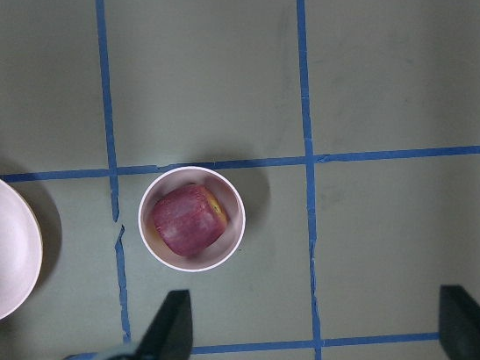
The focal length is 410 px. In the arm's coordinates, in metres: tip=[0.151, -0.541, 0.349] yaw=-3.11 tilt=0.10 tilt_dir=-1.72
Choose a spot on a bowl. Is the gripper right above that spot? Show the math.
Bowl: at (215, 255)
Spot straight below the gripper: (290, 194)
Error right in the picture ≈ -0.089 m
Error up in the picture ≈ -0.065 m
Picture right, in the arm's axes = (cos(yaw), sin(yaw)) = (cos(-3.11), sin(-3.11)) = (-1.000, -0.032)
Picture up, in the arm's axes = (-sin(yaw), cos(yaw)) = (0.032, -1.000)
Move = error right × picture right + error up × picture up = -0.089 × (-1.000, -0.032) + (-0.065) × (0.032, -1.000) = (0.087, 0.068) m
Target = tip + move = (0.151, -0.541) + (0.087, 0.068) = (0.238, -0.473) m
Length of the move = √(0.087² + 0.068²) = 0.110 m
Lined up (within 0.02 m)? 0.110 ≥ 0.02, so no
